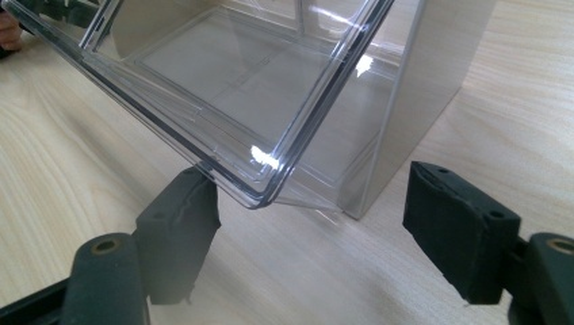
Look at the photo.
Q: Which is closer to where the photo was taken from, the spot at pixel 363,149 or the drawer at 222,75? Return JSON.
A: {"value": "spot at pixel 363,149"}
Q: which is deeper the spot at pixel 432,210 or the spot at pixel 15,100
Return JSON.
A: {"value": "spot at pixel 15,100"}
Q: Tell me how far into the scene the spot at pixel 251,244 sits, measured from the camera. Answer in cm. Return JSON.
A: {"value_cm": 15.9}
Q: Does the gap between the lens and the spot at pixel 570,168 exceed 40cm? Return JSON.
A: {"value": false}
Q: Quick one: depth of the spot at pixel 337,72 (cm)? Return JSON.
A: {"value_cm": 7.8}
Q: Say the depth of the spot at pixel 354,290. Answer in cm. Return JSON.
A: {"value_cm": 13.7}
